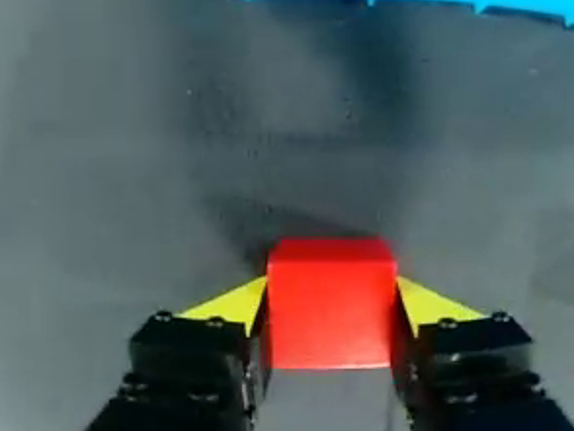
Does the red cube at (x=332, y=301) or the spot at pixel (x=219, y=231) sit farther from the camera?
the spot at pixel (x=219, y=231)
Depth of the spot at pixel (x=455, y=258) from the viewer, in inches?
4.6 in
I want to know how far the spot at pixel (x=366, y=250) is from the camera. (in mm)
106 mm
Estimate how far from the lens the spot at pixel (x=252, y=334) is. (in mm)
91 mm
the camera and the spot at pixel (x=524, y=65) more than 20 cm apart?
no
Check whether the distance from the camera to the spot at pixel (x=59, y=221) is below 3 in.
no
